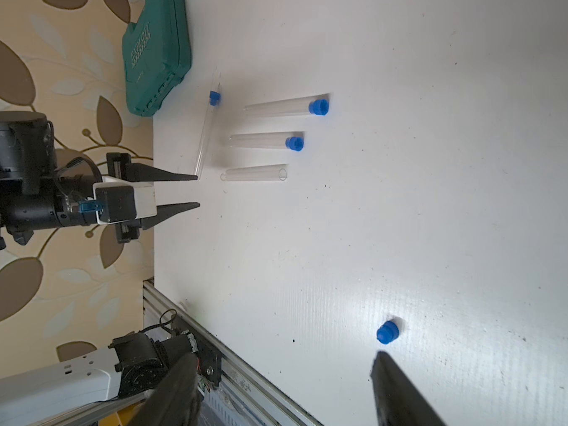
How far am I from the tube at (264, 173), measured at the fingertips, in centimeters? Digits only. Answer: 31.5
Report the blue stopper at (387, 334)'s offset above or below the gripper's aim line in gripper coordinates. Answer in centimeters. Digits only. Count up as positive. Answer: -12.7
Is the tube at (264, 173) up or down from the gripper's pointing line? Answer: down
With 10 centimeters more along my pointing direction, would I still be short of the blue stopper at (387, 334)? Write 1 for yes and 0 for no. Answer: 1
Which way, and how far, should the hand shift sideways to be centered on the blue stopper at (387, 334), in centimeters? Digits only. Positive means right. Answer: 10.1
